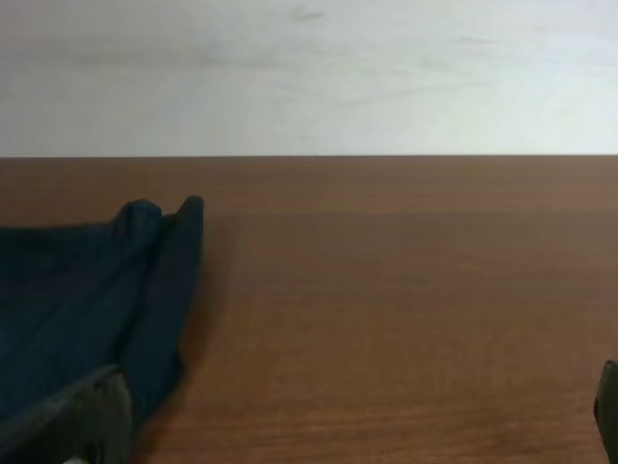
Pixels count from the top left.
Operator: Along the line the hand is pointing, how far ahead of the fingertips does the black cloth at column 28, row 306 lie?
Robot: About 19.0 cm, forward only.
Operator: What left-right shift would put the TCP in line with the black cloth?
Robot: From here, 22.8 cm left.
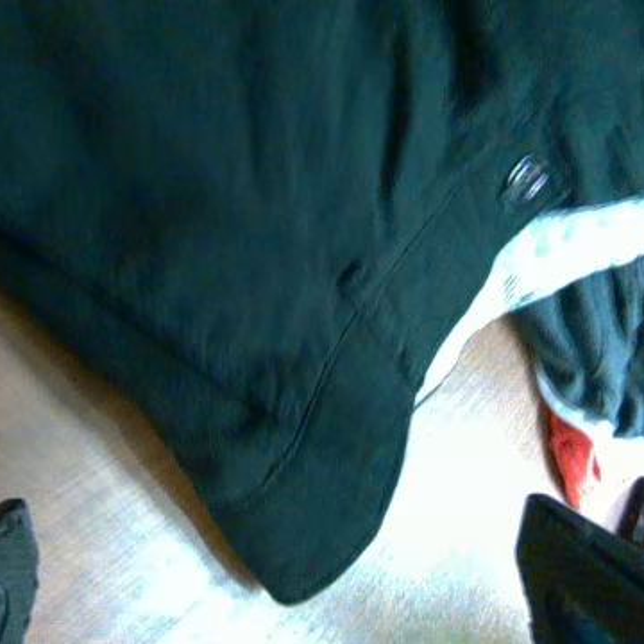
Operator: Along the line the hand is pointing, how far ahead of the fingertips does the button lie?
Robot: About 17.7 cm, forward only.
Operator: What left-right shift would put the TCP in line with the button?
Robot: From here, 10.4 cm right.
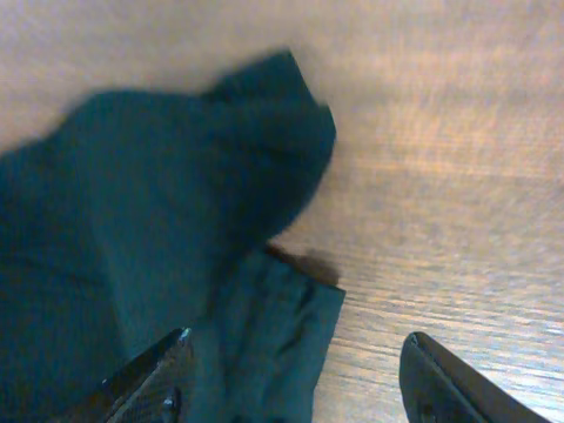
Operator: Along the line the hand is pointing, how far ahead of the fingertips does the black cloth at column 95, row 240 lie?
Robot: About 12.3 cm, forward only.
Operator: What left-right shift would put the TCP in line with the black cloth?
Robot: From here, 11.9 cm left.
